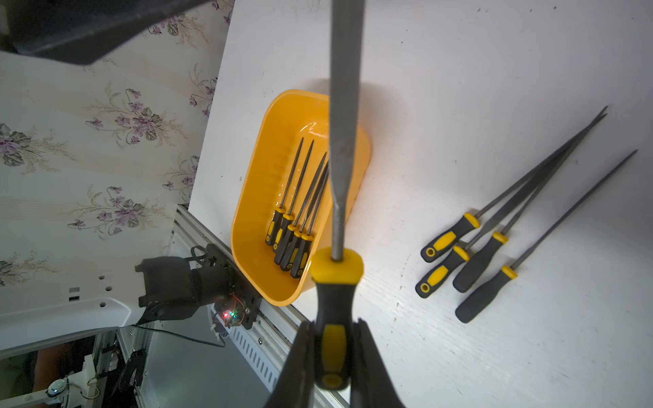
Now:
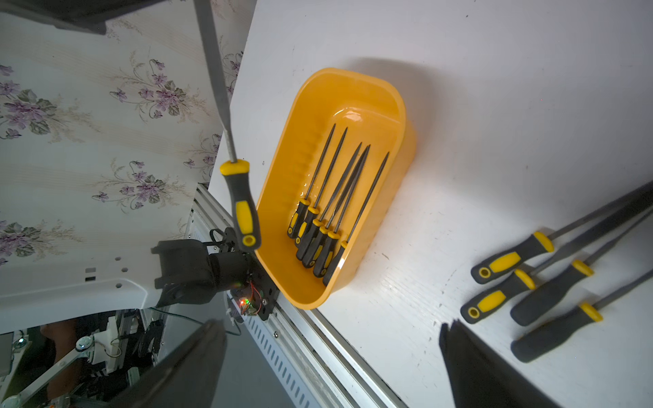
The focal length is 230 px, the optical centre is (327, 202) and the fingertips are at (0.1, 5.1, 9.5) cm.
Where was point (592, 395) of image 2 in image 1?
[518, 341]
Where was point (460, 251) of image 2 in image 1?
[412, 237]
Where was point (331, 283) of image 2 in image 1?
[303, 277]
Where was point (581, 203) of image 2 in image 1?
[495, 186]
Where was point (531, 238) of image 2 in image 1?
[462, 218]
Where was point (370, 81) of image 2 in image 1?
[328, 99]
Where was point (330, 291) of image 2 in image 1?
[303, 285]
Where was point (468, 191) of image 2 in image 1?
[414, 186]
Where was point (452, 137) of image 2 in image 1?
[399, 142]
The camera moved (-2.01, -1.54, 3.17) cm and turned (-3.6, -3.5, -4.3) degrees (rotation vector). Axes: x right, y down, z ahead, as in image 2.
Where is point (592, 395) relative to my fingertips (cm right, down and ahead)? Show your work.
Same point in image 1: (518, 341)
Lens distortion: small
Corrected for the turn = (518, 341) rotated by (3.6, 3.5, 4.3) degrees = (524, 343)
Shift in x = 524 - 592 = -68 px
Pixels from centre = 524 - 327 = 197 px
Depth = (focal length · move right - pixels from centre · move ahead) / shift = (230 · (-2.01) - 197 · 3.17) / (-68) = (-462.3 - 624.49) / (-68) = -1086.79 / (-68) = 16.0 cm
Right of the camera ≈ 18.6 cm
Down from the camera ≈ 12.6 cm
Offset = (right, down, depth) - fingertips = (18.6, 12.6, 16.0) - (0.1, 5.1, 9.5) = (18.5, 7.5, 6.5) cm
Is that point where the fingertips would close? no
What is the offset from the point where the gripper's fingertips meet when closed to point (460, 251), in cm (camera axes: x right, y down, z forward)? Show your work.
Same point in image 1: (412, 237)
Lens distortion: small
Corrected for the turn = (412, 237) rotated by (3.6, 3.5, 4.3) degrees = (425, 230)
Shift in x = 425 - 460 = -35 px
Pixels from centre = 425 - 327 = 98 px
Depth = (focal length · move right - pixels from centre · move ahead) / shift = (230 · (-2.01) - 98 · 3.17) / (-35) = (-462.3 - 310.66) / (-35) = -772.96 / (-35) = 22.1 cm
Right of the camera ≈ 12.8 cm
Down from the camera ≈ 4.4 cm
Offset = (right, down, depth) - fingertips = (12.8, 4.4, 22.1) - (0.1, 5.1, 9.5) = (12.7, -0.7, 12.6) cm
Is that point where the fingertips would close? no
